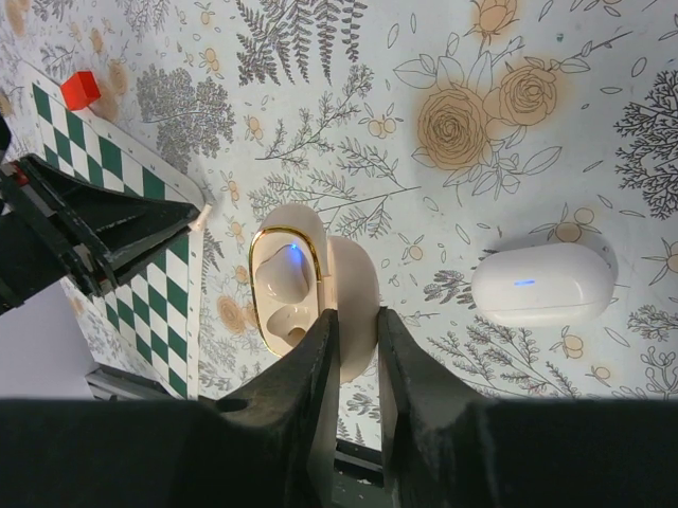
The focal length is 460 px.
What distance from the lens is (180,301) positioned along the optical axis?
0.50m

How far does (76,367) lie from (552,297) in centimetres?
88.6

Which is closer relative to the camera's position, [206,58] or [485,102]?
[485,102]

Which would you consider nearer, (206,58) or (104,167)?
(206,58)

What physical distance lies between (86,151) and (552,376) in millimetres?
510

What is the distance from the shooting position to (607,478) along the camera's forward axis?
0.095 ft

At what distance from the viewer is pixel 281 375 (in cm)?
8.9

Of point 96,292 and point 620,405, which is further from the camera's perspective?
point 96,292

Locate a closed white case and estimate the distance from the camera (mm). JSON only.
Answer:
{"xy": [543, 284], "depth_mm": 206}

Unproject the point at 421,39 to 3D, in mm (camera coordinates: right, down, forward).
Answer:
(41, -108, 228)

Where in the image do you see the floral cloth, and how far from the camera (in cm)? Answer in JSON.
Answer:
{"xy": [649, 106], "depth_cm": 17.6}

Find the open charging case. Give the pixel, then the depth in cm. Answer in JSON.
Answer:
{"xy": [290, 287], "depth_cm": 14.5}

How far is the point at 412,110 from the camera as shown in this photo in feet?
0.80

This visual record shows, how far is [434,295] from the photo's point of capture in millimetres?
278

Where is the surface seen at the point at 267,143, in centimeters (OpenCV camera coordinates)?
(-5.0, -7.8, 32.7)

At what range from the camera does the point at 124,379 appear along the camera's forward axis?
0.75m

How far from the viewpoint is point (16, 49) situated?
0.54m

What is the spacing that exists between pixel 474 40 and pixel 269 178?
0.578ft

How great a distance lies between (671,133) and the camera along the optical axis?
0.573ft
